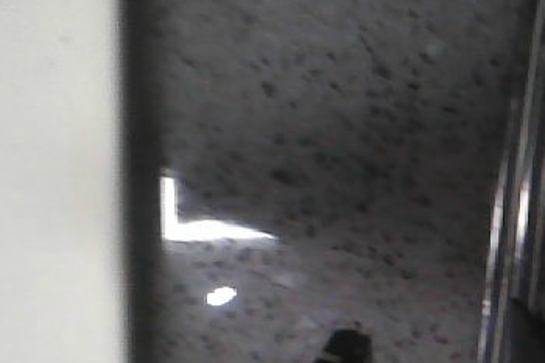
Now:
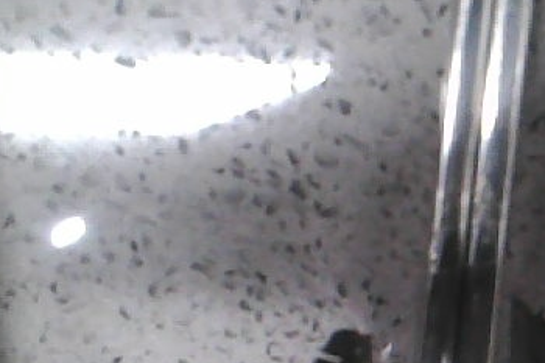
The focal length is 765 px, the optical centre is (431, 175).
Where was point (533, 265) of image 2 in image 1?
out of view
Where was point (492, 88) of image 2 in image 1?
[525, 185]
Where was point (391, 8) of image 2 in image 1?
[457, 133]
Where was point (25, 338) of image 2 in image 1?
out of view
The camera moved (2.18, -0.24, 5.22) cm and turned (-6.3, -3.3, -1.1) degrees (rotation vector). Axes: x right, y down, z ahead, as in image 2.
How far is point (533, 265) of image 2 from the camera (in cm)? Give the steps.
Match in image 1: out of view, so can't triangulate
Depth ≈ 12.8 cm
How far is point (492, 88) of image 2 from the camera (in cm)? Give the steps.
Match in image 1: (525, 185)
Lens distortion: small
Without the rotation = (525, 185) rotated by (6.3, 3.3, 1.1) degrees = (571, 103)
Shift in x = 571 - 492 = 79 px
Pixels from centre = 571 - 431 = 140 px
Depth = (focal length · move right - pixels from centre · move ahead) / shift = (765 · 2.18 - 140 · 5.22) / 79 = (1667.7 - 730.8) / 79 = 936.9 / 79 = 11.9 cm
